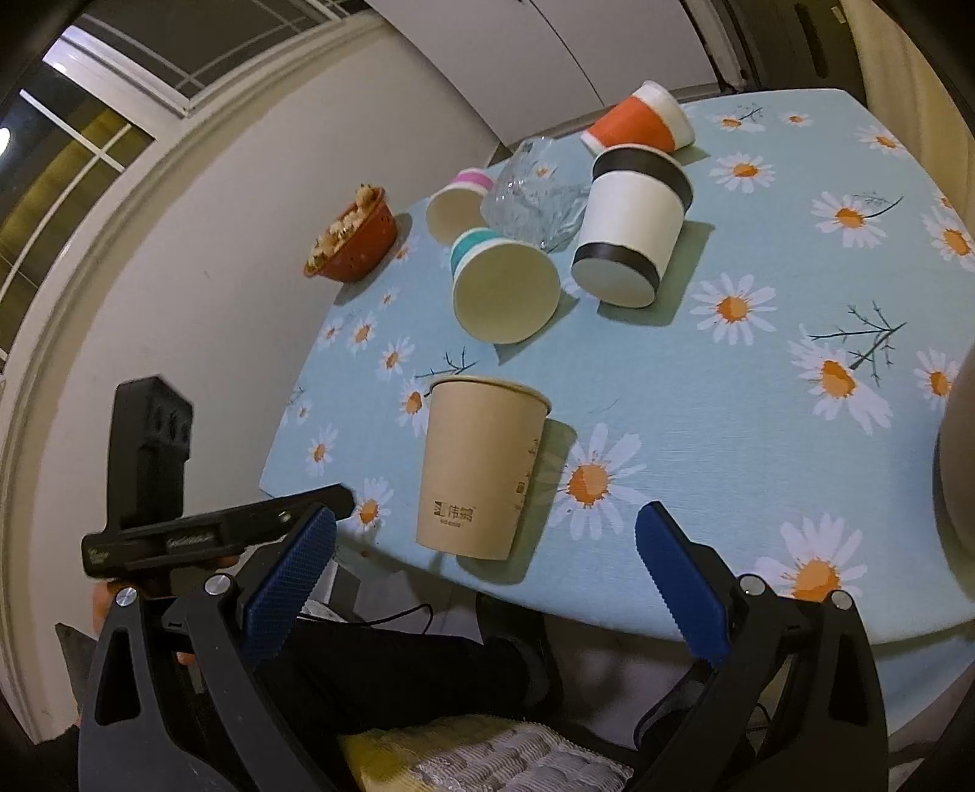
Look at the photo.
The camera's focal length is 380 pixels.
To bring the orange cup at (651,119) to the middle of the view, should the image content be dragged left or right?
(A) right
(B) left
B
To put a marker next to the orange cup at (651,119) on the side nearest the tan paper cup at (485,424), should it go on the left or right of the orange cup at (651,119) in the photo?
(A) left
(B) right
A
